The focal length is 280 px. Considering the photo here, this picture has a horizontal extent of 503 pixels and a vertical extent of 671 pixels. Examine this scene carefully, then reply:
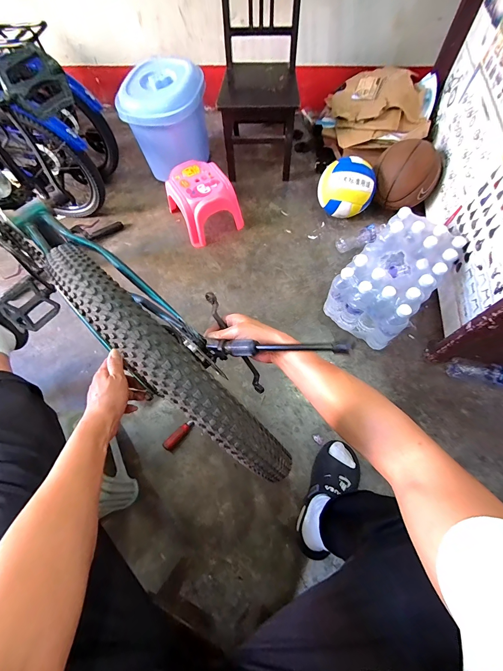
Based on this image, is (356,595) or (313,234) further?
(313,234)

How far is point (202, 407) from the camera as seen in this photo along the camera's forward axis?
0.871 feet

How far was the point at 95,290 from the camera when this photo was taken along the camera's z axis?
0.895ft

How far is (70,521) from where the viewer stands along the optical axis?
0.283 m

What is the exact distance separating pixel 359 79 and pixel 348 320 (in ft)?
3.595

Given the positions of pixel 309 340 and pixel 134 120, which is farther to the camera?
pixel 134 120

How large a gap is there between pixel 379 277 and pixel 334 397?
531 millimetres

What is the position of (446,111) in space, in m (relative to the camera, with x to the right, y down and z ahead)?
(0.728, -0.837, 1.050)

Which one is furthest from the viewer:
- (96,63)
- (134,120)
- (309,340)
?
(96,63)

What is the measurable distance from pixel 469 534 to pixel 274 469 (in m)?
0.185

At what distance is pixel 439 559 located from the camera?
24.6 centimetres

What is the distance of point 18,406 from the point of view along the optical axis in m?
0.622

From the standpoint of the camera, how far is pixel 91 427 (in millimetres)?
374

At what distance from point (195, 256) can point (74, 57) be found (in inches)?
46.61

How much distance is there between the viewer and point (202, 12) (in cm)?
115.5

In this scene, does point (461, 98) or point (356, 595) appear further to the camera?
point (461, 98)

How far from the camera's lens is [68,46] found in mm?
1288

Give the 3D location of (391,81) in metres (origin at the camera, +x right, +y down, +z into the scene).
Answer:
(0.560, -1.015, 1.120)

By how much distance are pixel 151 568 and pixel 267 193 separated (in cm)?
136.0

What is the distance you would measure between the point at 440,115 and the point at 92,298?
146.4cm

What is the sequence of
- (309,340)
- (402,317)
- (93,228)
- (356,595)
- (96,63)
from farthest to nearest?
1. (96,63)
2. (93,228)
3. (309,340)
4. (402,317)
5. (356,595)

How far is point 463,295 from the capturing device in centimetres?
82.5

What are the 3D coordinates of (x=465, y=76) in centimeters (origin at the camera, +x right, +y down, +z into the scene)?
(72.2, -87.6, 94.7)
